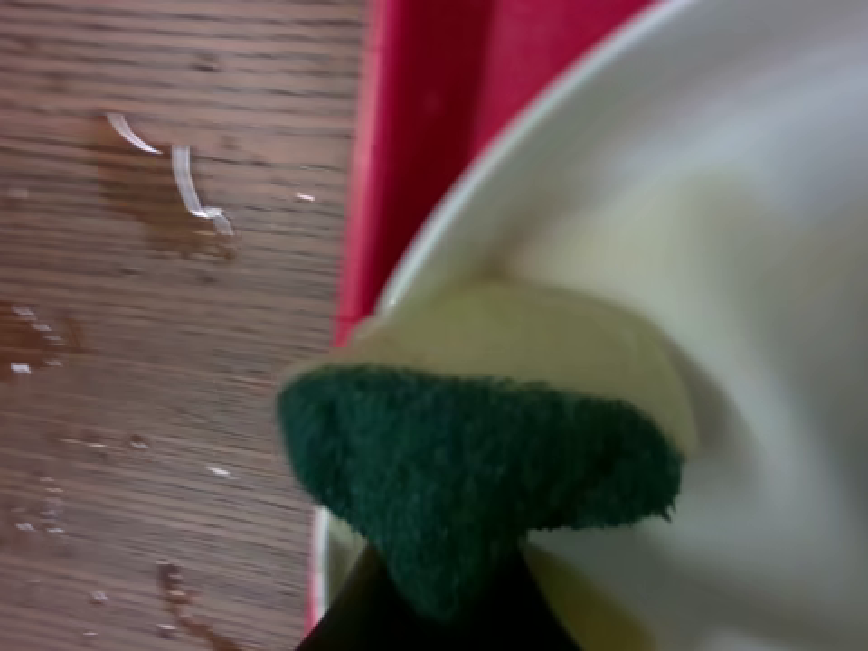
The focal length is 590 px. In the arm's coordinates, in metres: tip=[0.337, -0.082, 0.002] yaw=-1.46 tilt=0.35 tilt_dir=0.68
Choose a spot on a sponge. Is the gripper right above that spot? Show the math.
Sponge: at (487, 427)
Spot straight below the gripper: (449, 512)
Error right in the picture ≈ 0.010 m
Error up in the picture ≈ 0.027 m
Picture right, in the arm's axes = (cos(yaw), sin(yaw)) = (cos(-1.46), sin(-1.46)) = (0.111, -0.994)
Picture up, in the arm's axes = (-sin(yaw), cos(yaw)) = (0.994, 0.111)
Move = error right · picture right + error up · picture up = 0.010 · (0.111, -0.994) + 0.027 · (0.994, 0.111) = (0.028, -0.007) m
Target = tip + move = (0.337, -0.082) + (0.028, -0.007) = (0.365, -0.089) m
Distance to move = √(0.028² + (-0.007)²) = 0.029 m
Lined up (within 0.02 m)? 0.029 ≥ 0.02, so no
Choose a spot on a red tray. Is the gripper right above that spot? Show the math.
Red tray: at (463, 55)
Spot straight below the gripper: (449, 512)
Error right in the picture ≈ 0.002 m
Error up in the picture ≈ 0.074 m
Picture right, in the arm's axes = (cos(yaw), sin(yaw)) = (cos(-1.46), sin(-1.46)) = (0.111, -0.994)
Picture up, in the arm's axes = (-sin(yaw), cos(yaw)) = (0.994, 0.111)
Move = error right · picture right + error up · picture up = 0.002 · (0.111, -0.994) + 0.074 · (0.994, 0.111) = (0.074, 0.006) m
Target = tip + move = (0.337, -0.082) + (0.074, 0.006) = (0.411, -0.076) m
Distance to move = √(0.074² + 0.006²) = 0.074 m
Lined up (within 0.02 m)? 0.074 ≥ 0.02, so no
